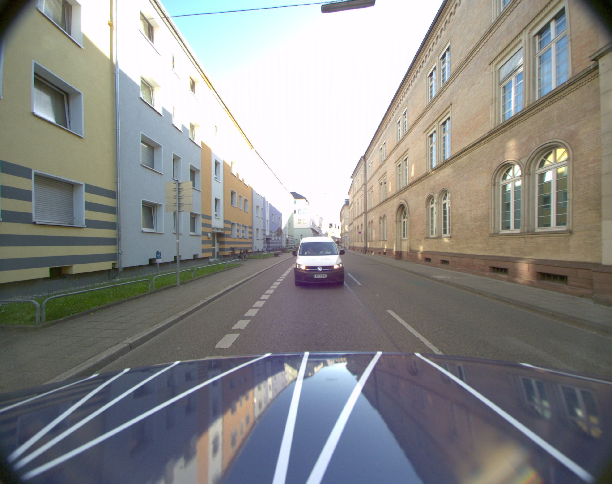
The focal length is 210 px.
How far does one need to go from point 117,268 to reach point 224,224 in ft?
31.0

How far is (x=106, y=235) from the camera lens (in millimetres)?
7453

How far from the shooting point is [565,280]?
6.08m

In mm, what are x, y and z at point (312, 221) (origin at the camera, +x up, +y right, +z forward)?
(7406, 1549, 69711)

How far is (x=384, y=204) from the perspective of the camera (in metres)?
22.6

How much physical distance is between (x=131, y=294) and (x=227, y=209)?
12.0 m

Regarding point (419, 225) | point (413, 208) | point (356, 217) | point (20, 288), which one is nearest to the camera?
point (20, 288)

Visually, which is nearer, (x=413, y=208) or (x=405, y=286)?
(x=405, y=286)

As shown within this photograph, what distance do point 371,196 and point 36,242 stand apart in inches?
1124

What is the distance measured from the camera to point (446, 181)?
11.7 m

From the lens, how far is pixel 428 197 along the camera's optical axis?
1368 cm

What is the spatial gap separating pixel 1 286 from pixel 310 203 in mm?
70825

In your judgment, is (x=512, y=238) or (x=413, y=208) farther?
(x=413, y=208)

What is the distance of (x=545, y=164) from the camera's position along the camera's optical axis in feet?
22.4

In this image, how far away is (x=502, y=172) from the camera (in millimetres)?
8315

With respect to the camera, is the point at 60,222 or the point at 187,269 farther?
the point at 187,269

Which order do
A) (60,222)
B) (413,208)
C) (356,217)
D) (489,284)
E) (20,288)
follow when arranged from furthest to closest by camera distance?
1. (356,217)
2. (413,208)
3. (489,284)
4. (60,222)
5. (20,288)

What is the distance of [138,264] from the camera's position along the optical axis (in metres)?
8.79

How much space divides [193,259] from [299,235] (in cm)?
5406

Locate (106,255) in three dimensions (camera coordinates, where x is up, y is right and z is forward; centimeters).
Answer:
(-38, -696, 746)

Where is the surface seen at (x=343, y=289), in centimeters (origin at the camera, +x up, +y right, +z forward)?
(-158, 126, 753)

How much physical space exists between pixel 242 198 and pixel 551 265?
20.5 metres

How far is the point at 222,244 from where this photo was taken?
1688cm
